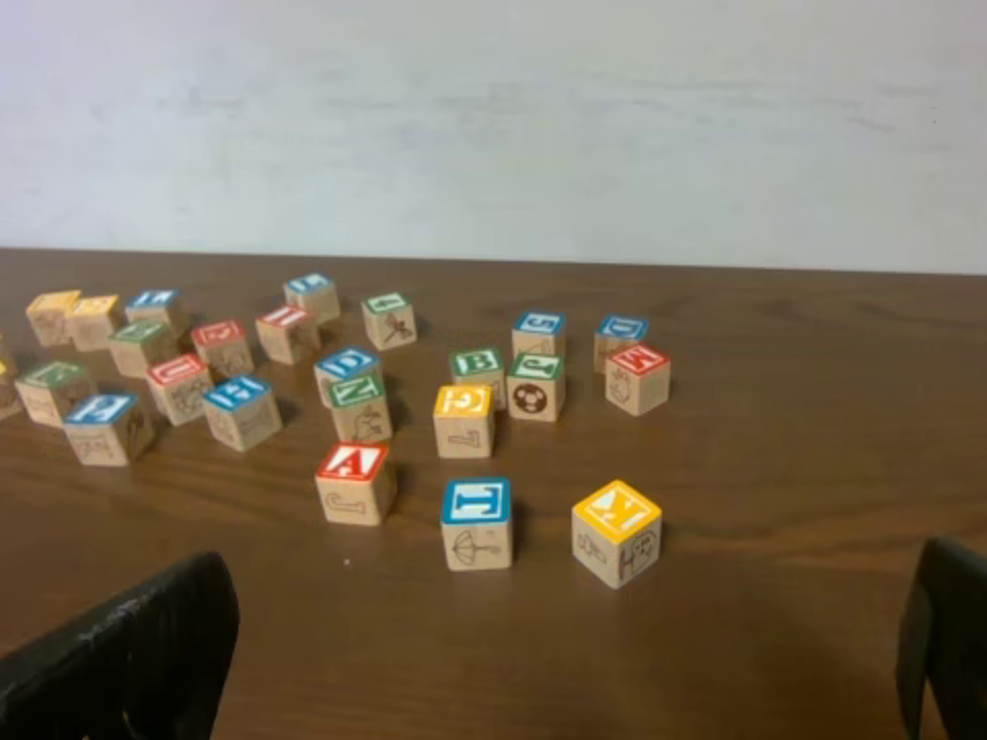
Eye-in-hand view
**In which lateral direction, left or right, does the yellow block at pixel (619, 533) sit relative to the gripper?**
Confirmed: right.

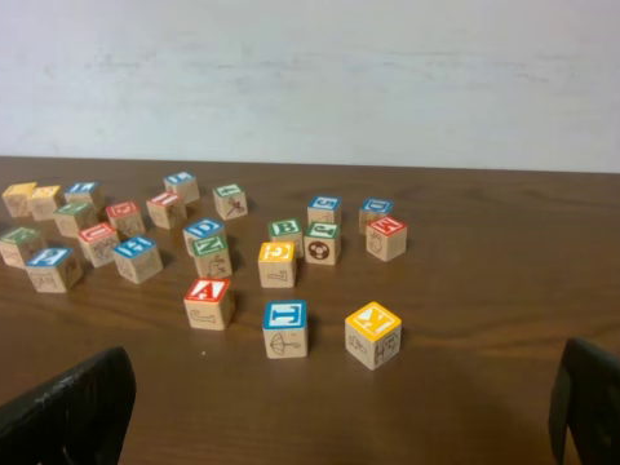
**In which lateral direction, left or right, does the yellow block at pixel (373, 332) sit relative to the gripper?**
Confirmed: right.

